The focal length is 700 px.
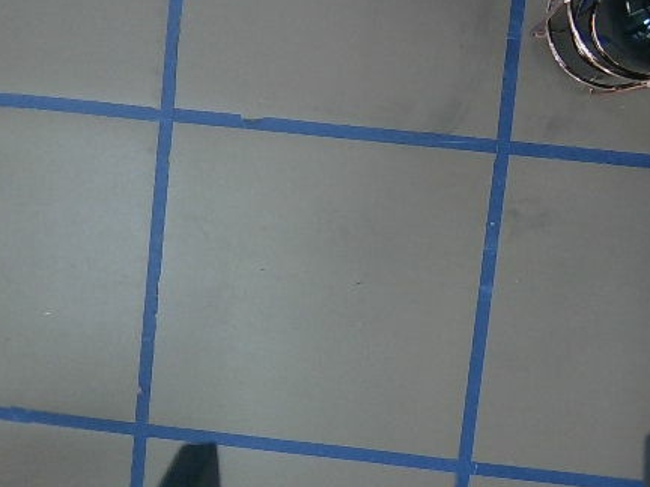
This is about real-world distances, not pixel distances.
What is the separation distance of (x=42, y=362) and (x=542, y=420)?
0.38 m

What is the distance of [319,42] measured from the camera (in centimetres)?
49.3

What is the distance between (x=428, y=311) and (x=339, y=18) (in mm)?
223

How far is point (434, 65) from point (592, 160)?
13.2 centimetres

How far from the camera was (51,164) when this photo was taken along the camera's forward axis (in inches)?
20.93

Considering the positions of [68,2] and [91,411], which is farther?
[91,411]

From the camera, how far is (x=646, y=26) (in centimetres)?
30.7

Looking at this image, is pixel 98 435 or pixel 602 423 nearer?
pixel 602 423

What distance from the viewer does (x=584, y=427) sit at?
0.51 meters

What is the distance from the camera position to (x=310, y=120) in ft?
1.65

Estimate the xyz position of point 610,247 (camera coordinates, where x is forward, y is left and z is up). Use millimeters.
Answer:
(490, -206, -3)

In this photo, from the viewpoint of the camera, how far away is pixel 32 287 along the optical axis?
0.55m

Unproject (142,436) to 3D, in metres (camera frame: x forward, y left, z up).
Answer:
(0.556, 0.139, -0.147)

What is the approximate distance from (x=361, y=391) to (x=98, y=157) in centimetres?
26.2

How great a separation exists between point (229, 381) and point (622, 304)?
0.30 meters

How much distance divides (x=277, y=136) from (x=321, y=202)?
5.8 cm

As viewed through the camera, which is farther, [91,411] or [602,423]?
[91,411]

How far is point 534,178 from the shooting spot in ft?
1.60

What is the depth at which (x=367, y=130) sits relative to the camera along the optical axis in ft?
1.64

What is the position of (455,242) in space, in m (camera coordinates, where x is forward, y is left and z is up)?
(0.503, -0.095, 0.000)

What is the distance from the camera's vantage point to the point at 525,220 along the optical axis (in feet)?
1.62
